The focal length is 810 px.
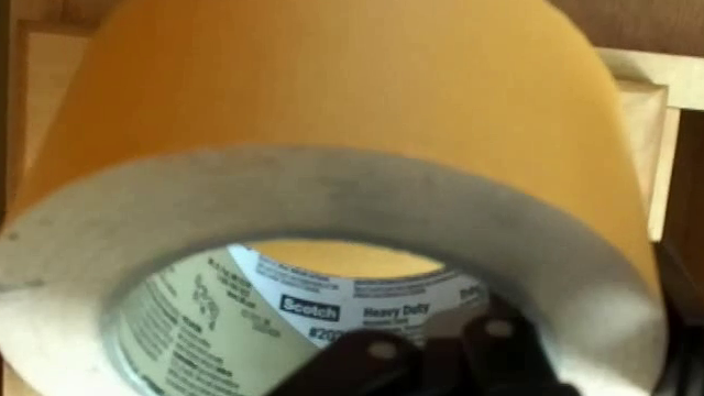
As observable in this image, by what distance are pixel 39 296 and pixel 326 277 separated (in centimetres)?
7.9

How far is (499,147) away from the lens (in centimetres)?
11.1

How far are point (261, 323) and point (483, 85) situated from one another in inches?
3.81

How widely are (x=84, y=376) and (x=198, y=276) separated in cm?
3.9

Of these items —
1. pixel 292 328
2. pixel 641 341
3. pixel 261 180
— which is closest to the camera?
pixel 261 180

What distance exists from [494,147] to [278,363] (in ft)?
0.317

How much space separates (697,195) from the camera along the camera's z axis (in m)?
0.387

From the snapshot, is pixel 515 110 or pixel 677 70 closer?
pixel 515 110

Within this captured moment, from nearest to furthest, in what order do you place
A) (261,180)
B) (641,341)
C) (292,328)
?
(261,180)
(641,341)
(292,328)

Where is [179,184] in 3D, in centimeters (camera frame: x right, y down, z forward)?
(-2.3, -0.2, 11.3)

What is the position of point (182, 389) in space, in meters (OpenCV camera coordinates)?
(-0.034, 0.039, 0.166)

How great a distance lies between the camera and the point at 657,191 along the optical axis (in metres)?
0.270

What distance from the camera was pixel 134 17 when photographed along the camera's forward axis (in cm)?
13.5

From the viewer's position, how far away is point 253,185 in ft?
0.367

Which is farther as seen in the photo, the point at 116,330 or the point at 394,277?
the point at 394,277

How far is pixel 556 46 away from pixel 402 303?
0.280 feet

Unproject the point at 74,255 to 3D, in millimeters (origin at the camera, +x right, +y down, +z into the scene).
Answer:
(-42, 9, 126)

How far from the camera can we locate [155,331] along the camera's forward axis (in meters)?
0.165

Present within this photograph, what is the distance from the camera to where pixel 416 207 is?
0.112 metres

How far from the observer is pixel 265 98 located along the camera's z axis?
0.110m

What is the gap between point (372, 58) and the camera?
11.4 centimetres

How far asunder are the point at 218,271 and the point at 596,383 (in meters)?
0.090

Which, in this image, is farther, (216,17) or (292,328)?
(292,328)
